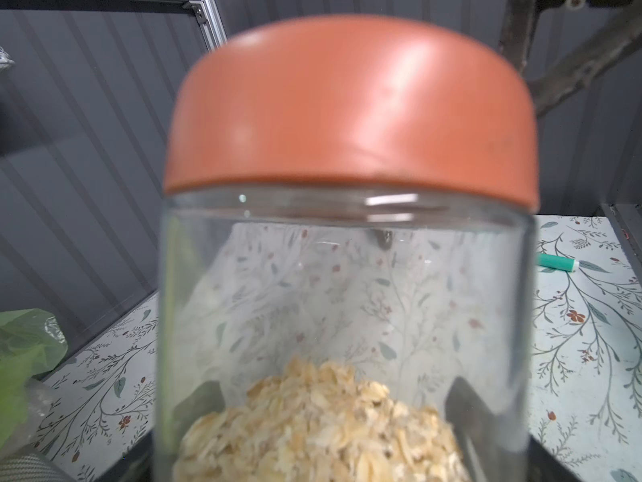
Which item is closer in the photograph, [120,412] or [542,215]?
[120,412]

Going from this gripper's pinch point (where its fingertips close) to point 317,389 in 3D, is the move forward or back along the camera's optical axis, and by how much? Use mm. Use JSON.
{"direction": "back", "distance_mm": 41}

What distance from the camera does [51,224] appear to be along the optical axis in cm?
43.6

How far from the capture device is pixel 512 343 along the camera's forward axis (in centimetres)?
8.7

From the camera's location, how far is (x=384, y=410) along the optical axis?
53 mm

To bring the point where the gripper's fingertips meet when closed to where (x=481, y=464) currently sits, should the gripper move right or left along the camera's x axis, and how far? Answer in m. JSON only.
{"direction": "right", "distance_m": 0.026}

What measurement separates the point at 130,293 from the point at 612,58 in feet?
2.16

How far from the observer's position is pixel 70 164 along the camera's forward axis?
44.7cm

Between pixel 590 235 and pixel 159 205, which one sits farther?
pixel 159 205

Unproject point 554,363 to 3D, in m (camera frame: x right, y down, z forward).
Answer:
(0.234, 0.115, 0.259)

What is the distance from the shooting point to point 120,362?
0.40 m

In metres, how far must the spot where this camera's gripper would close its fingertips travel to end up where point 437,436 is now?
0.05

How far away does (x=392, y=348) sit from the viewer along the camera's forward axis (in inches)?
2.12

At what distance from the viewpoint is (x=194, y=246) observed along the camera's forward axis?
2.39 inches

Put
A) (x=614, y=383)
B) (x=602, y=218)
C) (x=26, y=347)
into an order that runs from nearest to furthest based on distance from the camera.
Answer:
(x=26, y=347), (x=614, y=383), (x=602, y=218)

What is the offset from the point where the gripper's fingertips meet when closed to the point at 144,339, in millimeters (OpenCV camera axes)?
(-277, 92, 338)

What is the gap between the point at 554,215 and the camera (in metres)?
0.47

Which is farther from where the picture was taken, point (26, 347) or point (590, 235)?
point (590, 235)

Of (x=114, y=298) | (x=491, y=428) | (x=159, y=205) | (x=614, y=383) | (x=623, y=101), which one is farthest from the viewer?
(x=159, y=205)

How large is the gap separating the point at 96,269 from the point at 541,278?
696 millimetres

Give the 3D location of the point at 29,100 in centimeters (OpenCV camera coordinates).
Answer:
(-41.5, -18.8, 40.6)

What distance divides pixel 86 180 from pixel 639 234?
85.7 cm

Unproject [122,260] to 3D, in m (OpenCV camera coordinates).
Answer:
(-0.367, 0.034, 0.519)

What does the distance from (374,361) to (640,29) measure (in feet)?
0.34

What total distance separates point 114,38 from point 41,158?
22.6 centimetres

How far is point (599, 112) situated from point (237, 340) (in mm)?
575

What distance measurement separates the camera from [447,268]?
0.182 ft
